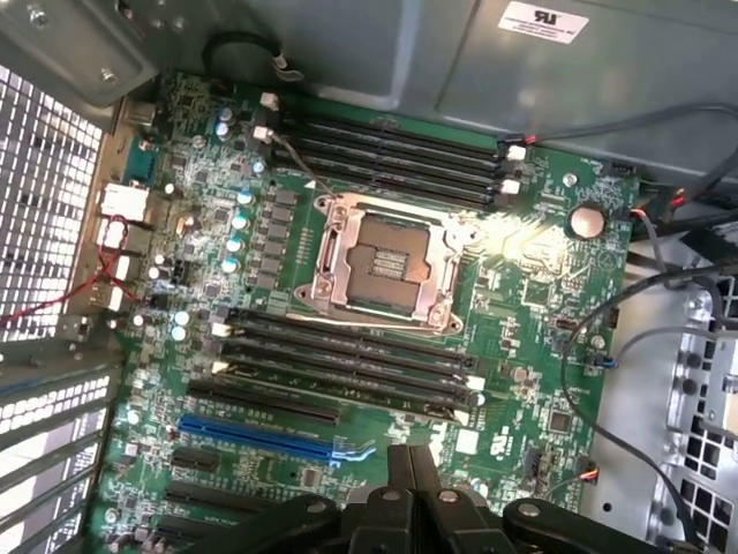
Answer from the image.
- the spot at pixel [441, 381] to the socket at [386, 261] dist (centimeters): 7.8
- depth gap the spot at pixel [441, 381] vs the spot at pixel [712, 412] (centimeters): 6.5
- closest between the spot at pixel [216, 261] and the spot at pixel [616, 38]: spot at pixel [616, 38]
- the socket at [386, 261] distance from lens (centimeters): 27.4
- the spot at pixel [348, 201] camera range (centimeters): 27.5
